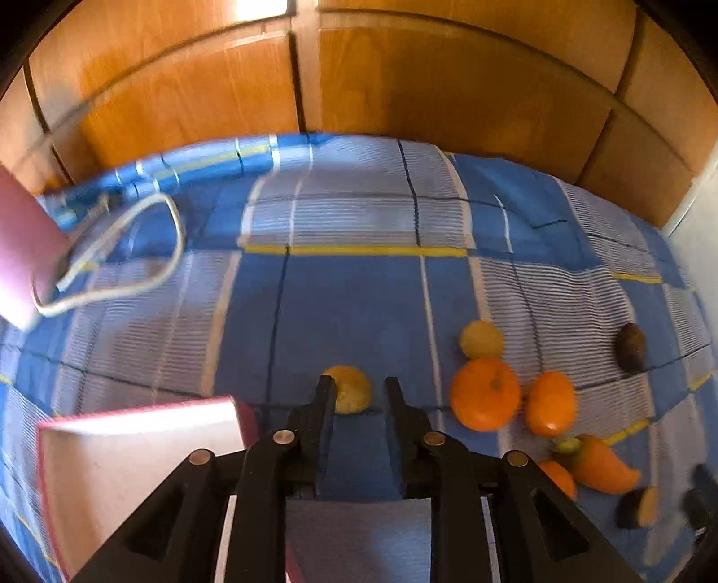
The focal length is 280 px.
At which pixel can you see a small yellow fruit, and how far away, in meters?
(352, 390), 0.130 meters

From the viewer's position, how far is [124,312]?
16.3cm

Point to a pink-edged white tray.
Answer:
(134, 448)

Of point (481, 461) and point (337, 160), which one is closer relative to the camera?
point (481, 461)

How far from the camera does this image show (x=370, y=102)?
22.2 centimetres

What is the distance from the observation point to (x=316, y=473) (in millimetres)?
67

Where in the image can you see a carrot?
(605, 464)

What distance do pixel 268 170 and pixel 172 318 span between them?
0.586ft

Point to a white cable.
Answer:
[180, 233]

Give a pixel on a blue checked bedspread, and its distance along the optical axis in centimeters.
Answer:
(359,305), 17.2 centimeters

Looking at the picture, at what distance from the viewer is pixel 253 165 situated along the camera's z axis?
0.25 m

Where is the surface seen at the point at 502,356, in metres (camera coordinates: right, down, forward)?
(0.094, 0.028, 0.157)

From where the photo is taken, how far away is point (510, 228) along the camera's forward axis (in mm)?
199

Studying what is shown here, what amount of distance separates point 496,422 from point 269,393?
0.398ft

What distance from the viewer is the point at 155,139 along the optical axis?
0.692 feet

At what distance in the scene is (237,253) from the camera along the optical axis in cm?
18.6

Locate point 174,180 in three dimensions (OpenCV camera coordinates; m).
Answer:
(-0.217, -0.158, 0.249)

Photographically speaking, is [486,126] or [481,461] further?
[486,126]

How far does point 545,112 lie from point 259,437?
41.4cm

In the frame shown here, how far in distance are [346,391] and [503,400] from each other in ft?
0.26

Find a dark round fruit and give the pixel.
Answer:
(632, 347)

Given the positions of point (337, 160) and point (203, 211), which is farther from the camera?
point (337, 160)

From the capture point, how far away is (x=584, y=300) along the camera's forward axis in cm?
17.8
